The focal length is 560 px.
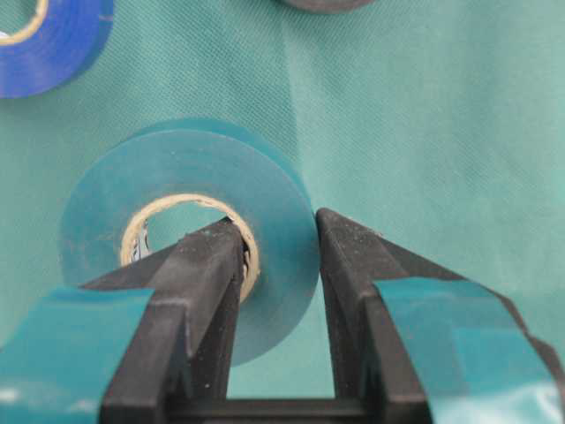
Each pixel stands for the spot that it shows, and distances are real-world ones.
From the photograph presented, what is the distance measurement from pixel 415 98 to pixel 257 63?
66mm

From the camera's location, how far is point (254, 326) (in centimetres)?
15.4

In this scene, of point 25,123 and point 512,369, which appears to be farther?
point 25,123

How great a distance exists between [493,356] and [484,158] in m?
0.181

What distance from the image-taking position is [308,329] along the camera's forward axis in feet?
0.849

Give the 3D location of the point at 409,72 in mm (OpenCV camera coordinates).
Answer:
(54, -55, 227)

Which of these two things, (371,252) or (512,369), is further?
(371,252)

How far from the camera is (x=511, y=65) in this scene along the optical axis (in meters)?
0.227

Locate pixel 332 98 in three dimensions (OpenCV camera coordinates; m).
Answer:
(0.024, -0.045, 0.230)

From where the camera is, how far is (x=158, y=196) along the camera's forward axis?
0.141 meters

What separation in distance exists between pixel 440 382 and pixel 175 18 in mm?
187

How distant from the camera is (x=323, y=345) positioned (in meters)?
0.261

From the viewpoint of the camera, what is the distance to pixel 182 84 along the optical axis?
8.92 inches

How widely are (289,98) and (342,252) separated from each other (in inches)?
4.84

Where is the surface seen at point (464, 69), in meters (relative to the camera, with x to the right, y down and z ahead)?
(0.077, -0.056, 0.227)

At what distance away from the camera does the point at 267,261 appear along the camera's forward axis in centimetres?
14.8

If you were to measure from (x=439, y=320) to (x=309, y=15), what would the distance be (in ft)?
0.539

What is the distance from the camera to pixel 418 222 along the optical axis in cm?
24.6

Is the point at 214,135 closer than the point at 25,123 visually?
Yes

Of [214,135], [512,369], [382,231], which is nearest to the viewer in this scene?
[512,369]

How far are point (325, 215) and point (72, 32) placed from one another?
0.121 metres

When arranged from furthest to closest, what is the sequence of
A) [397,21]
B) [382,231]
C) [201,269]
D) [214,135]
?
[382,231]
[397,21]
[214,135]
[201,269]

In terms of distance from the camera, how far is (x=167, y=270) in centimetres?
10.5
